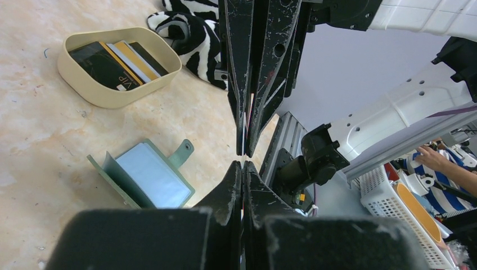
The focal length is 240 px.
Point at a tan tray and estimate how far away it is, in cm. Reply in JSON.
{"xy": [103, 97], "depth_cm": 30.7}
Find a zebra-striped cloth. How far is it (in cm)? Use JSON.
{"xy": [186, 25], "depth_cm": 44.6}
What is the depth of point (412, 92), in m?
0.370
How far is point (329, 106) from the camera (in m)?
0.751
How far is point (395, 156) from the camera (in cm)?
72.9
